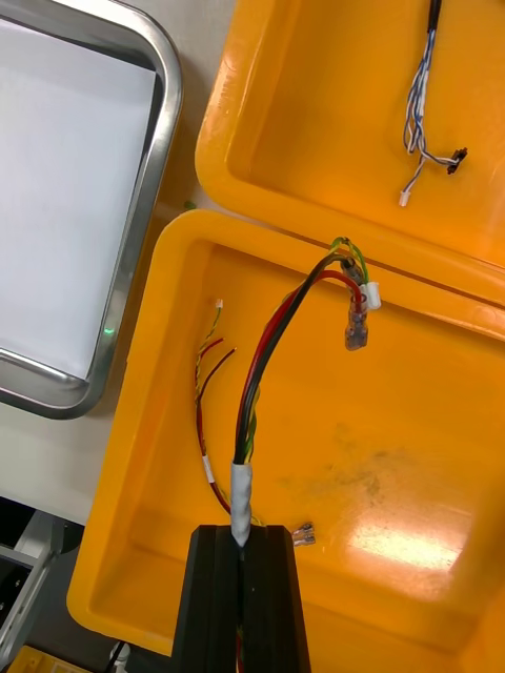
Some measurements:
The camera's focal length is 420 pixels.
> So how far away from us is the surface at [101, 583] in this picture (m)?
0.300 meters
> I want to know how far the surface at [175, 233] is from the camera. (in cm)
21.1 centimeters
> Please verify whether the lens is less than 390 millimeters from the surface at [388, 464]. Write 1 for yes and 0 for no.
1
